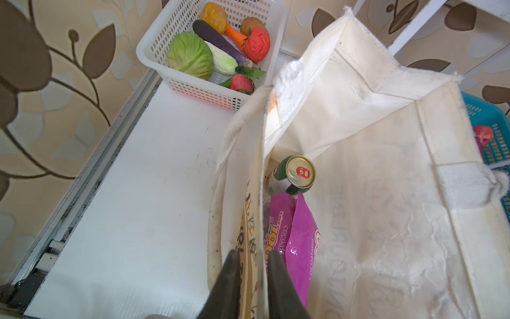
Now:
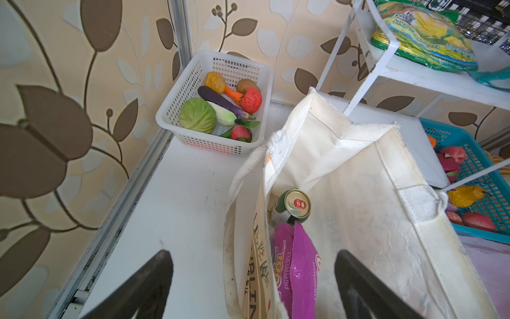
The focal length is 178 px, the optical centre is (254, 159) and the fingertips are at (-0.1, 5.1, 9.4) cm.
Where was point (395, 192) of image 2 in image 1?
[431, 169]
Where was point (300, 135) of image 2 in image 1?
[316, 83]
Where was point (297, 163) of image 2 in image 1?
[306, 123]
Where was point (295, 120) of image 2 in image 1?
[316, 57]
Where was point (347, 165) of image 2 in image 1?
[368, 130]
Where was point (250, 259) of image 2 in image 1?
[239, 228]
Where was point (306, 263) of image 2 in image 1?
[304, 240]
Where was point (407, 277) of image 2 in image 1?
[424, 268]
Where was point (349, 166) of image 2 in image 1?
[371, 132]
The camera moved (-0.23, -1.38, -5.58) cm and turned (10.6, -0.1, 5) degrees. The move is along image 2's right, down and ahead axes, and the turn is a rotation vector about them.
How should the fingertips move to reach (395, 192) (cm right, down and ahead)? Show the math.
In image 1: (431, 169)
Lens distortion: small
Corrected for the turn = (431, 169) rotated by (-10.6, 0.1, -5) degrees = (437, 187)
Parallax in x = 437 − 395 = 42 px
Pixels from centre = 437 − 254 = 183 px
Depth = (focal length × move right − pixels from centre × move ahead) / parallax = (178 × (-0.23) − 183 × (-5.58)) / 42 = (-40.94 − (-1021.14)) / 42 = 980.2 / 42 = 23.3 cm
Right of the camera ≈ 18.5 cm
Down from the camera ≈ 4.1 cm
Offset = (right, down, depth) − fingertips = (18.5, 4.1, 23.3) − (-0.1, 5.1, 9.4) = (18.6, -1.0, 13.9) cm
Would the fingertips close on that exact spot? no
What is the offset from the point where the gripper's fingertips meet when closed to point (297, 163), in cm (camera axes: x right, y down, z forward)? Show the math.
In image 1: (306, 123)
Lens distortion: small, but non-square pixels can throw off triangulation
Depth by eye ≈ 32.0 cm
Right of the camera = (x − centre x) × depth / focal length = (297 − 254) × 32.0 / 178 = 7.7 cm
Down from the camera = (y − centre y) × depth / focal length = (163 − 159) × 32.0 / 178 = 0.7 cm
Offset = (right, down, depth) − fingertips = (7.7, 0.7, 32.0) − (-0.1, 5.1, 9.4) = (7.8, -4.4, 22.6) cm
Would the fingertips close on that exact spot? no
